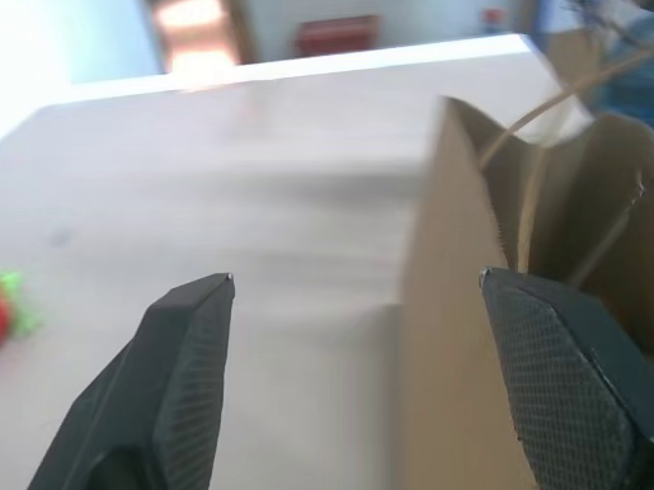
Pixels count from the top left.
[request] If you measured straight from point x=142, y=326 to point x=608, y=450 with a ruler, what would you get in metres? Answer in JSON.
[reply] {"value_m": 0.06}
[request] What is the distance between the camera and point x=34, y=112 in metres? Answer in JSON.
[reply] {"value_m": 0.76}
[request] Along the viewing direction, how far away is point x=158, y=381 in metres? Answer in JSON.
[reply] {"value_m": 0.06}
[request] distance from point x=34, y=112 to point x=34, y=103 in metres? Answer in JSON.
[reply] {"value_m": 0.04}
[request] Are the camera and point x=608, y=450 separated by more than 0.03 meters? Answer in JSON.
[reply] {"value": true}
